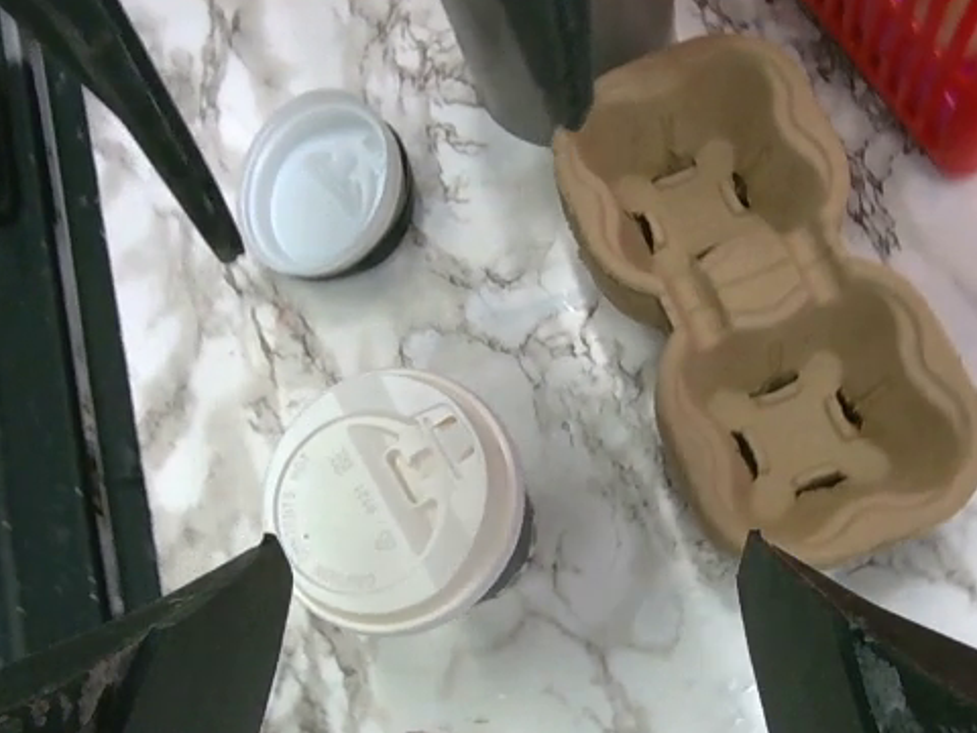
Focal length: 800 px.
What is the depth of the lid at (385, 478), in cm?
26.1
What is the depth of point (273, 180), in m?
0.414
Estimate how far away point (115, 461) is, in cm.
41.6
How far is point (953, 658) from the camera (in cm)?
9.1
